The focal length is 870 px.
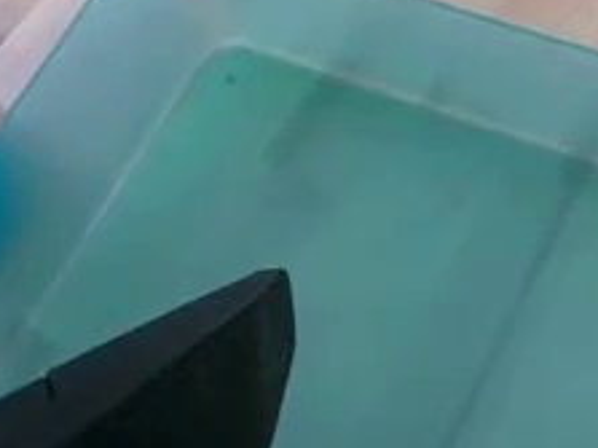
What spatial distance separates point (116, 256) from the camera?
0.362 meters

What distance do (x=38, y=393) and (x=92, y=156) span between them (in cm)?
29.2

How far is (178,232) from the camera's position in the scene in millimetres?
360

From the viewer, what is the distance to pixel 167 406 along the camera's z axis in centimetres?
8.3

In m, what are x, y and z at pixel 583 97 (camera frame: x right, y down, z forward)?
(0.106, -0.047, 0.313)

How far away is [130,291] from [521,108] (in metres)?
0.165

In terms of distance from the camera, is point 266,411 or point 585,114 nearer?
point 266,411

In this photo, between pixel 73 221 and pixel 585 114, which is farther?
pixel 73 221

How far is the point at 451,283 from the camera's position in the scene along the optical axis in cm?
32.8

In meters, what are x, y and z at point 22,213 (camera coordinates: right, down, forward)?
(-0.095, -0.005, 0.346)

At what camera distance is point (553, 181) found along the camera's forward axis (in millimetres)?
334

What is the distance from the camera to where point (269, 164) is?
36.3 centimetres

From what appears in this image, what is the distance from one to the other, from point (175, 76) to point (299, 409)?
0.149 meters

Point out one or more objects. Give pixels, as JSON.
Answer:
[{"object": "clear green box", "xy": [438, 250]}]

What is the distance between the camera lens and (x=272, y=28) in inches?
14.57

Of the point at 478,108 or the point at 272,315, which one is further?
the point at 478,108

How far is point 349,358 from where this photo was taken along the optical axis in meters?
0.326

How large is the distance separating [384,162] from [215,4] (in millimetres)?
94
